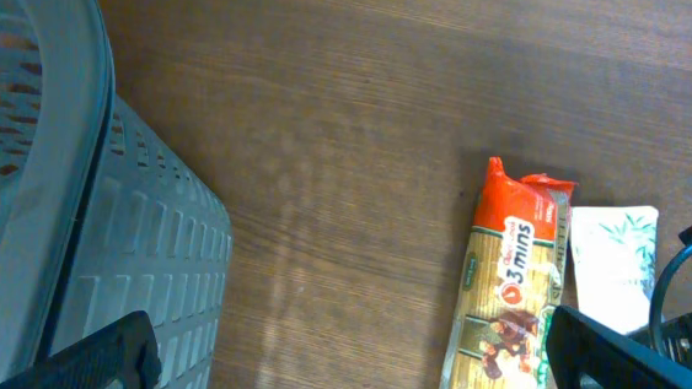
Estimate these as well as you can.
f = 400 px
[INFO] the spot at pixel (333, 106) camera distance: 41.3 centimeters
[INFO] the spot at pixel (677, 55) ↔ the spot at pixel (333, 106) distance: 36.2 centimeters
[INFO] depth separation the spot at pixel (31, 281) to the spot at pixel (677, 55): 28.9 centimeters
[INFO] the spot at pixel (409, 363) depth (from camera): 35.4 centimeters
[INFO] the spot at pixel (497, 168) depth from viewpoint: 35.2 centimeters
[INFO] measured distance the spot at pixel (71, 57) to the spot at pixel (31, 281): 6.9 centimeters
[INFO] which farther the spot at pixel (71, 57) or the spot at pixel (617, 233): The spot at pixel (617, 233)
